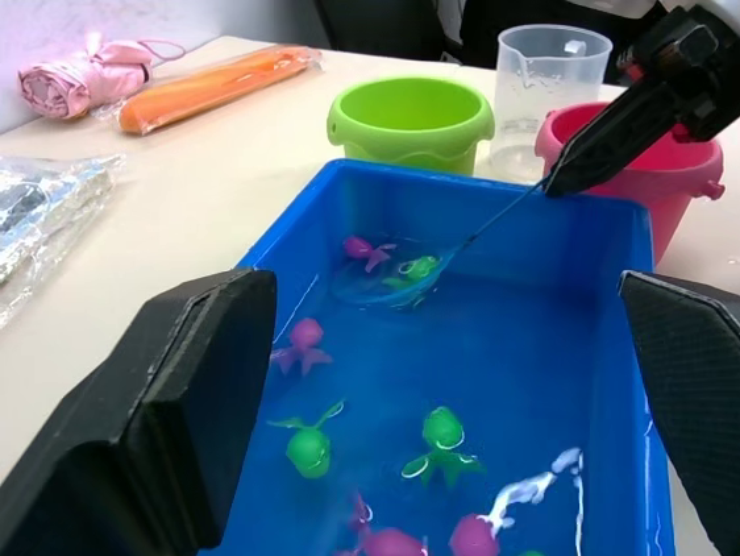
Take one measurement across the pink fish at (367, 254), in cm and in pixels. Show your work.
Real size ≈ 2.9 cm
Opposite edges: (345, 250), (386, 259)
Size in the image = sqrt((386 - 345)^2 + (259 - 250)^2) = 42 px
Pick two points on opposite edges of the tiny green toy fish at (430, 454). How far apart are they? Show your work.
Real size ≈ 3.3 cm
Opposite edges: (402, 470), (463, 438)
Size in the image = sqrt((463 - 402)^2 + (470 - 438)^2) = 69 px
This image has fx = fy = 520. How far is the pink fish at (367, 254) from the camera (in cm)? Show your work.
Distance from the camera = focal length * real size / size in the image = 520 * 2.9 / 42 = 35.9 cm
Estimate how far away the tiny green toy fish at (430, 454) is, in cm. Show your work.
Distance from the camera = focal length * real size / size in the image = 520 * 3.3 / 69 = 24.9 cm
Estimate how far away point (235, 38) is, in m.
0.81
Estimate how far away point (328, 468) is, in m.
0.24
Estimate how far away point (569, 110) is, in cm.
36.6
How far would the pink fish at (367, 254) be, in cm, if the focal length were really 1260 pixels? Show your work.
Distance from the camera = focal length * real size / size in the image = 1260 * 2.9 / 42 = 87.0 cm
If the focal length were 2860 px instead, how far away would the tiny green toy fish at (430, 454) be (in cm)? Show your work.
Distance from the camera = focal length * real size / size in the image = 2860 * 3.3 / 69 = 136.8 cm
